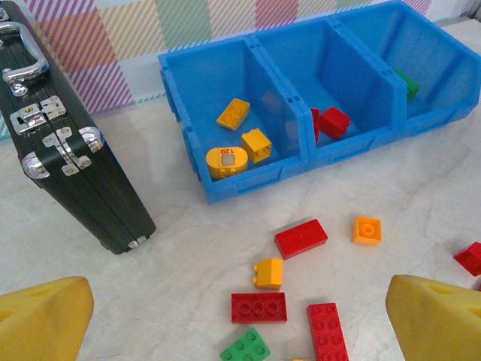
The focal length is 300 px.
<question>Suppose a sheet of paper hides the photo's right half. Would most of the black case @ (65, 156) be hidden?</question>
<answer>No</answer>
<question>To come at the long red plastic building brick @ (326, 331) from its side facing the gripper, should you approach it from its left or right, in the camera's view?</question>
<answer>Left</answer>
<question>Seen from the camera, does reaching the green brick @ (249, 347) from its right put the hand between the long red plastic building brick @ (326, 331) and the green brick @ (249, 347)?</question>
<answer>Yes</answer>
